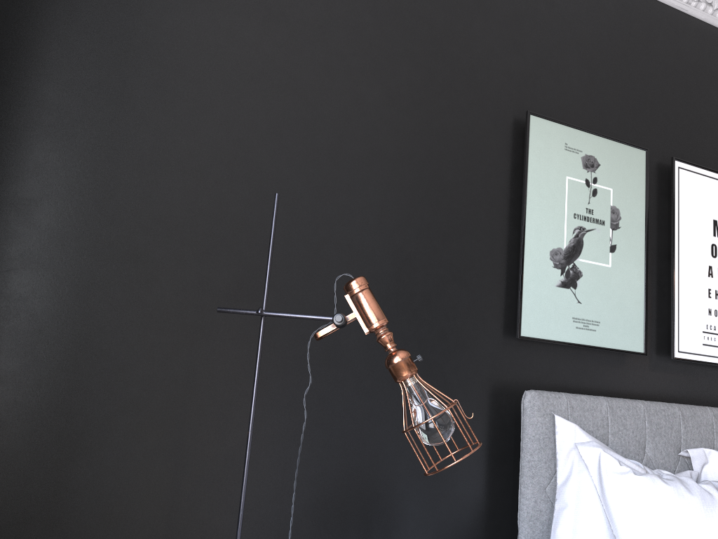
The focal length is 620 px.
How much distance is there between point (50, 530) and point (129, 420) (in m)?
0.40

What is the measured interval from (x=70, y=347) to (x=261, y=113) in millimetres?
1113

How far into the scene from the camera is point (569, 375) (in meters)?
2.92

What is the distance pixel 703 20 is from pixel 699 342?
74.7 inches

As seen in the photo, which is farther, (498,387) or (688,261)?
(688,261)

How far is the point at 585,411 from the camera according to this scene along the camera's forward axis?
273cm

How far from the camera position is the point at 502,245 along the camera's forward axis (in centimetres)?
285

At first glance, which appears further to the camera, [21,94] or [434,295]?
[434,295]

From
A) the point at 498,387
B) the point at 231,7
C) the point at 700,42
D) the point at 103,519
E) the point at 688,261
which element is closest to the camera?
the point at 103,519

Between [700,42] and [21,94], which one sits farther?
[700,42]

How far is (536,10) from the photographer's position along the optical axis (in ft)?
10.2

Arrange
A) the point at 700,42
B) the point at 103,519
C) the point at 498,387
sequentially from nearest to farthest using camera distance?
the point at 103,519 < the point at 498,387 < the point at 700,42

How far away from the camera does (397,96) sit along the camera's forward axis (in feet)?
8.87

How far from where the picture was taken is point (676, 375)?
126 inches

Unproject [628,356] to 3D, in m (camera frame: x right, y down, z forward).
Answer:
(1.34, 0.37, 3.09)

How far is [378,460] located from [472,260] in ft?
3.14

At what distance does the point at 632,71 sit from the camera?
11.0 feet

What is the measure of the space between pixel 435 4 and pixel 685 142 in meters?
1.66

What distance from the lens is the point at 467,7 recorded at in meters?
2.92

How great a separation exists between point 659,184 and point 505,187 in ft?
3.35

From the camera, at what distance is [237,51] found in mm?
2423

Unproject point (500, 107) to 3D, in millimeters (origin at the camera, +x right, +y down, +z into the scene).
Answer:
(667, -825, 2935)

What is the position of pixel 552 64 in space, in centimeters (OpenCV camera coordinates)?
(96, -109, 310)
